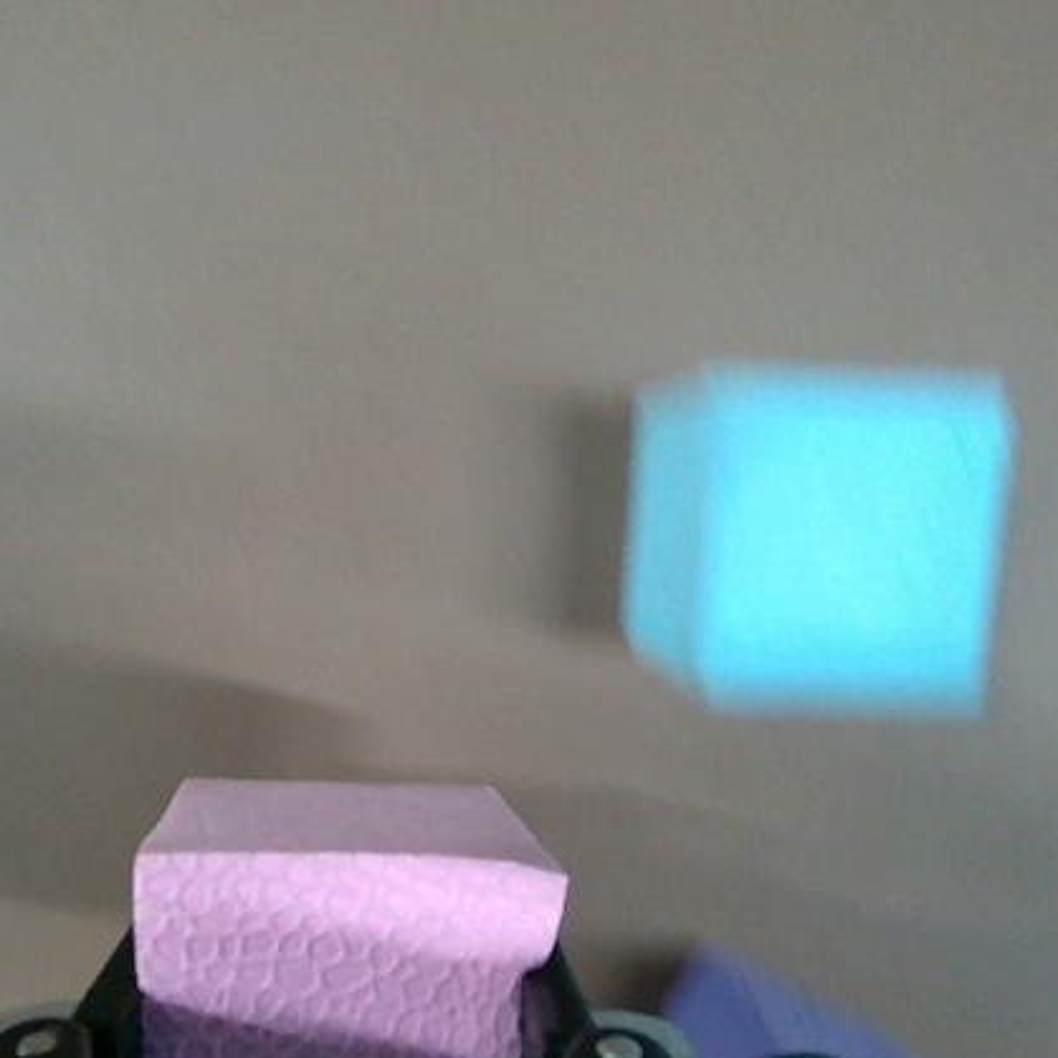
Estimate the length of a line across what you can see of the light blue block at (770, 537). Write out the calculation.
Actual size ≈ 8.1 cm
Opposite edges: (627, 533), (1001, 546)
Apparent size = √((1001 - 627)² + (546 - 533)²) = 374 px
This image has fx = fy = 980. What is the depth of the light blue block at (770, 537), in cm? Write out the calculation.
Distance from the camera = focal length · actual size / apparent size = 980 · 8.1 / 374 = 21.2 cm
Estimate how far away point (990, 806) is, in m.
0.265
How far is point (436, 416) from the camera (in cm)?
24.6
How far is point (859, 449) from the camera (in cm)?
19.2
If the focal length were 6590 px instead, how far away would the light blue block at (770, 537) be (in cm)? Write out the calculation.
Distance from the camera = focal length · actual size / apparent size = 6590 · 8.1 / 374 = 142.7 cm
